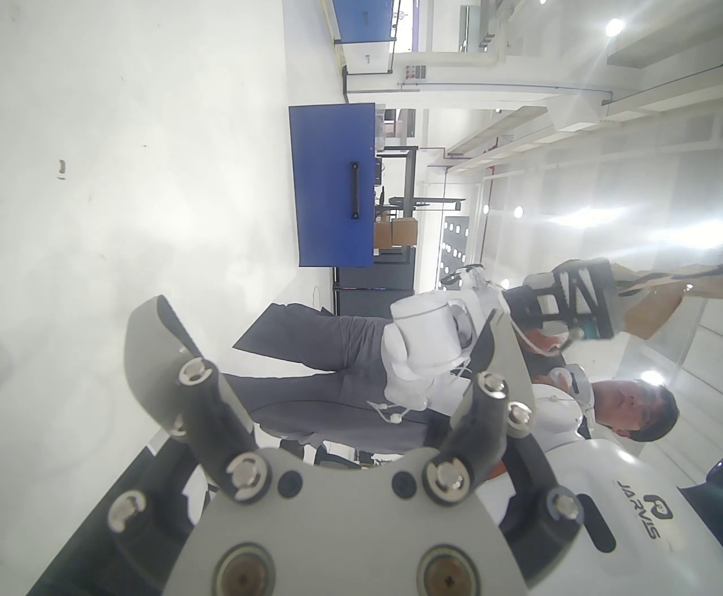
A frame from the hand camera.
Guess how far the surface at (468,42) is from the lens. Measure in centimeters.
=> 479.0 centimeters
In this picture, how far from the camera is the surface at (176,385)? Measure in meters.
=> 0.075 meters
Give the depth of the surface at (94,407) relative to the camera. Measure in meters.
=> 0.169 meters
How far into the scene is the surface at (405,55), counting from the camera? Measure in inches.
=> 191.9 inches
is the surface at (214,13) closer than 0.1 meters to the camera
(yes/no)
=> no
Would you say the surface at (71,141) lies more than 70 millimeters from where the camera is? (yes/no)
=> yes
